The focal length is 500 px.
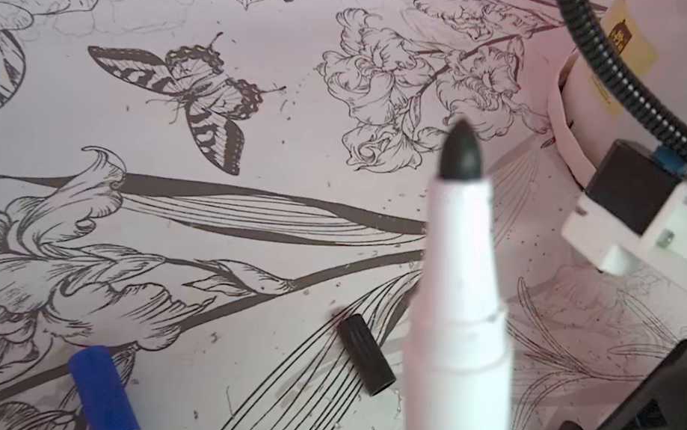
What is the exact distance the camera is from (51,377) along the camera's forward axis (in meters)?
0.215

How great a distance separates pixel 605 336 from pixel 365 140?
0.592 ft

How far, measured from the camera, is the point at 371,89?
33.1 centimetres

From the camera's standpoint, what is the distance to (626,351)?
26.7cm

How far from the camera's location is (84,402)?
0.665 ft

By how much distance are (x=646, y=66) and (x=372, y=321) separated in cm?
21.3

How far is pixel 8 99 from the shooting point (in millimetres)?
274

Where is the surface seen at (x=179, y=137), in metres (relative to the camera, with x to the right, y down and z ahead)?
(-0.079, -0.036, 0.283)

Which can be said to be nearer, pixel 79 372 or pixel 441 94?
pixel 79 372

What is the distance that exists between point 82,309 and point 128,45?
5.60 inches

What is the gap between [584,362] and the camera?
259 millimetres

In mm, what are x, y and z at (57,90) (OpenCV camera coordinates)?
(-132, -55, 282)

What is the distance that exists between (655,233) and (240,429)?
18.1cm

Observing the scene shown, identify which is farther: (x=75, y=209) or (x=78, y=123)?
(x=78, y=123)

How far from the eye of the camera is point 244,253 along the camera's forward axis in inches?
10.06

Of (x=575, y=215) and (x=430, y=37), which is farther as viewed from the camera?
(x=430, y=37)

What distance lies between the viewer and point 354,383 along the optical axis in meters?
0.232

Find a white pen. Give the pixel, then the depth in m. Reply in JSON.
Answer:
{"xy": [454, 363], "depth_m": 0.054}
